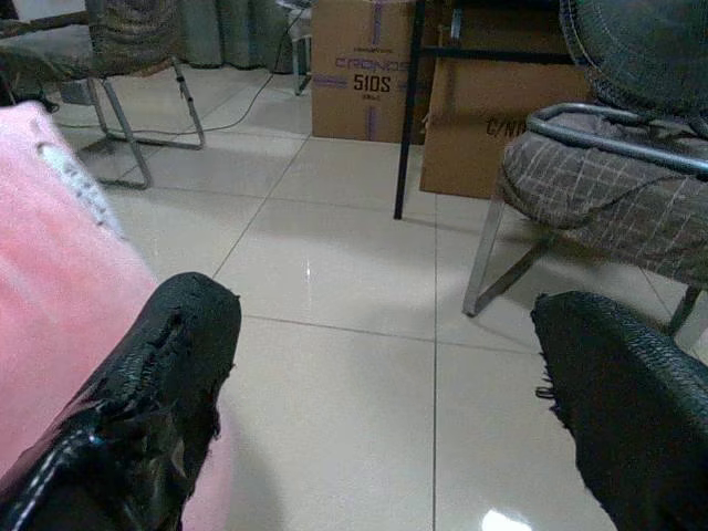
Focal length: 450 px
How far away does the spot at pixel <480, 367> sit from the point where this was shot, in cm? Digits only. 85.8
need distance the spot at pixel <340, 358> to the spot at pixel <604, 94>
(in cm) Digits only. 68.3
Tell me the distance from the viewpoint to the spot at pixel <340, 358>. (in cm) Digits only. 87.1
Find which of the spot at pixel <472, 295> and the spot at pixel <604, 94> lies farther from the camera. spot at pixel <472, 295>
